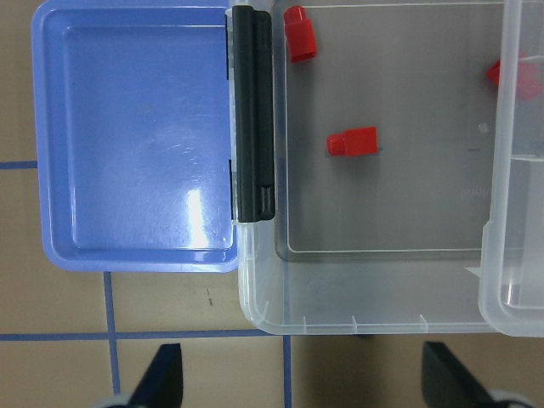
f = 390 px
What is the Euclidean distance between the point at (382, 167) and the point at (85, 44)? Reply in plain English. The 3D distance between the point at (382, 167) and the point at (85, 44) comes to 40.7 centimeters.
Would the point at (85, 44) be more than 20 centimeters from the camera in this shot? yes
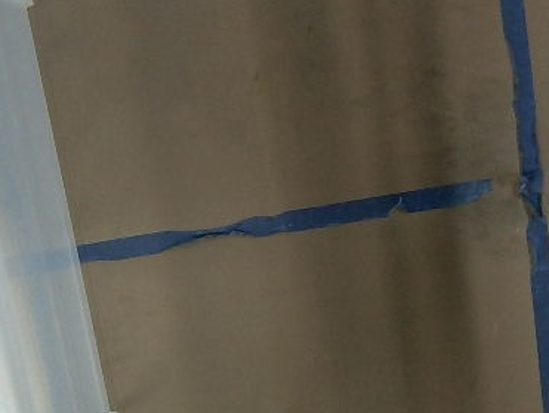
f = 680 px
What is the Euclidean distance between the point at (505, 30) and the point at (336, 92)? Reply in plain English. The 3D distance between the point at (505, 30) and the point at (336, 92) comes to 7.6 centimeters.
Would the point at (354, 107) be more than 23 centimeters from the camera in this shot? yes
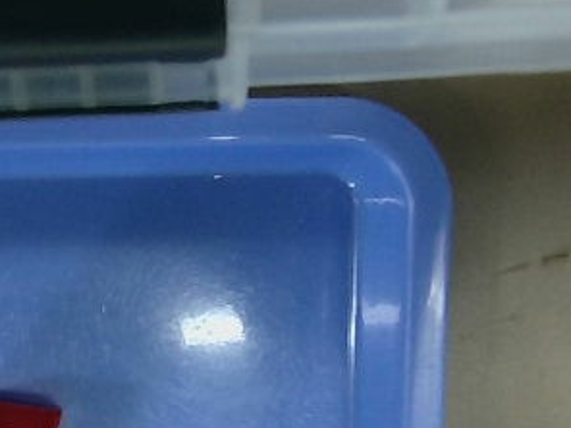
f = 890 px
What is the Euclidean distance between the point at (326, 270) and the point at (168, 409)? Reply in plain English. The 3D distance between the point at (326, 270) and the point at (168, 409) comes to 7.6 centimeters.
Would the point at (326, 270) be more than 20 centimeters from the camera in this shot? yes
